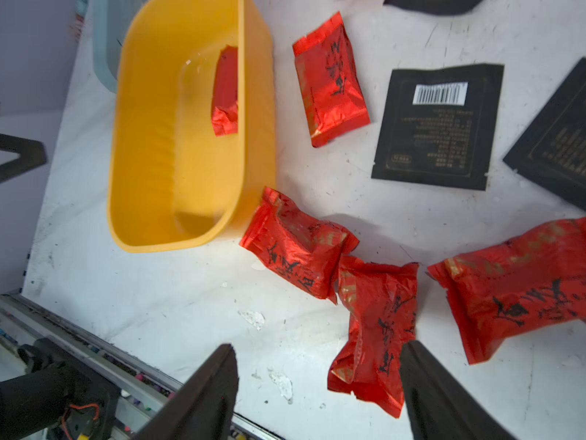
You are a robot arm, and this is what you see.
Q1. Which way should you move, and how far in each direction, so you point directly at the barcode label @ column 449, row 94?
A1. Right 3.8 inches, up 3.2 inches

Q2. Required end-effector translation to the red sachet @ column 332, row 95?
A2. Right 0.4 inches, up 3.1 inches, forward 6.7 inches

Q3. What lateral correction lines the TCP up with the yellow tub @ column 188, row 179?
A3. Left 6.0 inches

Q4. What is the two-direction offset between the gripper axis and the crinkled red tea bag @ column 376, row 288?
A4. Right 1.5 inches, down 1.0 inches

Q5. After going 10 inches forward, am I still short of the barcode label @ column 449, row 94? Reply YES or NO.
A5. NO

